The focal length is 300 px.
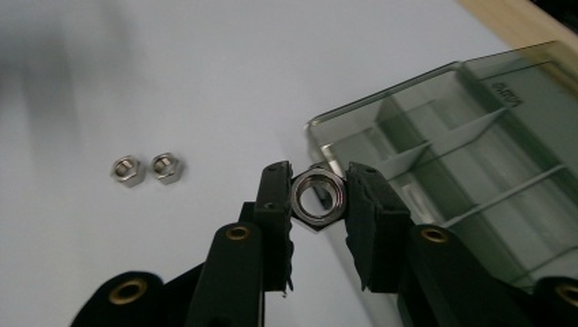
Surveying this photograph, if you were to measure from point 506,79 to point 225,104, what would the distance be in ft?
0.794

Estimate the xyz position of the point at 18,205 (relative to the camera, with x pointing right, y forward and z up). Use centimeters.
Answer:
(-21.3, 23.3, -3.3)

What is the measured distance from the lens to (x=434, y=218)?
0.207 metres

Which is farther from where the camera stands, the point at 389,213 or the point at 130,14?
the point at 130,14

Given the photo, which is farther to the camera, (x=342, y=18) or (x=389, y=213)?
(x=342, y=18)

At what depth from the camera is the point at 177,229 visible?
215 millimetres

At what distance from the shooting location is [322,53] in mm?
281

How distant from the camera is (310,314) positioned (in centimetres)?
18.4

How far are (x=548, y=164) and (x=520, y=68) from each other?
10.8 cm

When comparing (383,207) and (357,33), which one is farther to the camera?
(357,33)

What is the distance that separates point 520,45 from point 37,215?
17.14 inches

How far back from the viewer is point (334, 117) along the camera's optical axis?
0.205 metres

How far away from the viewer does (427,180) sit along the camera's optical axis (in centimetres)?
21.7

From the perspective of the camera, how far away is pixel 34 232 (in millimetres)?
221

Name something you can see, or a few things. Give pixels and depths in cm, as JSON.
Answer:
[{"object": "grey translucent compartment box", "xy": [477, 169], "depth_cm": 22.5}, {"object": "steel hex nut", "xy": [316, 198], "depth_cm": 21.7}]

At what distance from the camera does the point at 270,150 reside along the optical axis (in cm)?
23.9

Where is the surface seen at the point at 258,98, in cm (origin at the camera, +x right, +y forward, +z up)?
(-2.7, 26.3, 5.7)

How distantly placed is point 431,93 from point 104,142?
0.277 m
